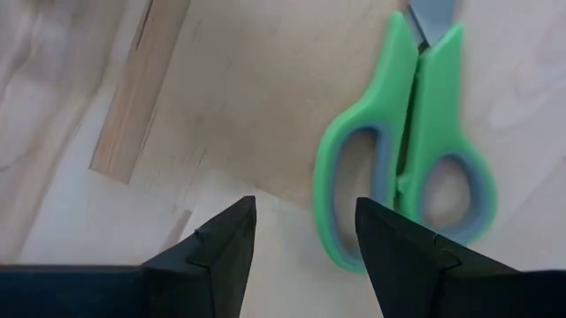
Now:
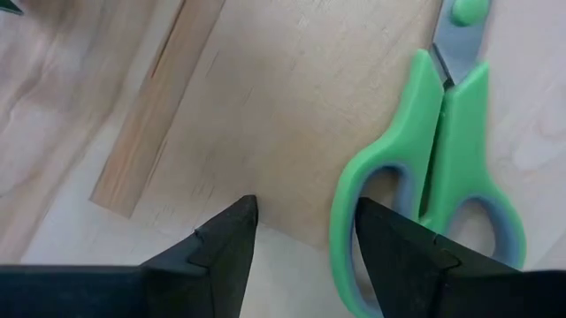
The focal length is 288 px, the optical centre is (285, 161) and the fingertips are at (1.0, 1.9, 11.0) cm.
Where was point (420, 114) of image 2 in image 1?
[396, 76]
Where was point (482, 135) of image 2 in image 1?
[455, 95]
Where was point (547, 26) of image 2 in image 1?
out of view
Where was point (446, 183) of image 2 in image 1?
[420, 141]
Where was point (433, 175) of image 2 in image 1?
[411, 132]
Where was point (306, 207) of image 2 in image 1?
[289, 166]
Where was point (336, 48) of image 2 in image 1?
[314, 13]
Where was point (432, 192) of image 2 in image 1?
[409, 149]
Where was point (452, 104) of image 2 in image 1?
[427, 65]
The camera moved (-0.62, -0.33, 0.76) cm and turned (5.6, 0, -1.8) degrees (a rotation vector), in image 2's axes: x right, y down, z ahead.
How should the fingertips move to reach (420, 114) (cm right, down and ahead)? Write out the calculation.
Match in image 1: (396, 76)
Lens distortion: small
Corrected for the turn = (396, 76) rotated by (-5.6, 0, 1.8) degrees = (396, 109)
Shift in x = 396 - 420 = -24 px
Pixels from centre = 396 - 285 = 111 px
Depth = (focal length * move right - pixels from centre * move ahead) / shift = (288 * (-0.62) - 111 * 0.76) / (-24) = (-178.56 - 84.36) / (-24) = -262.92 / (-24) = 11.0 cm
Right of the camera = (x - centre x) * depth / focal length = (420 - 285) * 11.0 / 288 = 5.2 cm
Down from the camera = (y - centre y) * depth / focal length = (114 - 161) * 11.0 / 288 = -1.8 cm
Offset = (right, down, depth) - fingertips = (5.2, -1.8, 11.0) - (1.0, 1.9, 11.0) = (4.2, -3.7, 0.0) cm
Would closing now pinch that exact spot? no
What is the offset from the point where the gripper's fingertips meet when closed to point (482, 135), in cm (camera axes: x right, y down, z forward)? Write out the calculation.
Match in image 1: (455, 95)
Lens distortion: small
Corrected for the turn = (455, 95) rotated by (-5.6, 0, 1.8) degrees = (454, 129)
Shift in x = 454 - 482 = -28 px
Pixels from centre = 454 - 285 = 169 px
Depth = (focal length * move right - pixels from centre * move ahead) / shift = (288 * (-0.62) - 169 * 0.76) / (-28) = (-178.56 - 128.44) / (-28) = -307 / (-28) = 11.0 cm
Right of the camera = (x - centre x) * depth / focal length = (482 - 285) * 11.0 / 288 = 7.5 cm
Down from the camera = (y - centre y) * depth / focal length = (135 - 161) * 11.0 / 288 = -1.0 cm
Offset = (right, down, depth) - fingertips = (7.5, -1.0, 11.0) - (1.0, 1.9, 11.0) = (6.5, -2.9, 0.0) cm
Would closing now pinch that exact spot? no
